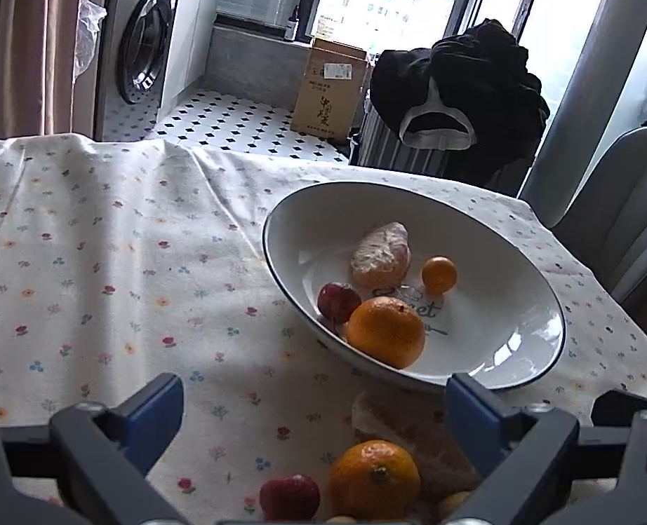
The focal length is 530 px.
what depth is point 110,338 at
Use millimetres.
Approx. 246 mm.

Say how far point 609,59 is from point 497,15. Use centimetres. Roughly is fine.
Approx. 115 cm.

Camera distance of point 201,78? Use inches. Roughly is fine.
Approx. 104 in.

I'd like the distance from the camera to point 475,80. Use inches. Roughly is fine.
Approx. 44 in.

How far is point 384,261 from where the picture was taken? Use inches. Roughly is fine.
Approx. 14 in.

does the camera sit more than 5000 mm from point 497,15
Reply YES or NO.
NO.

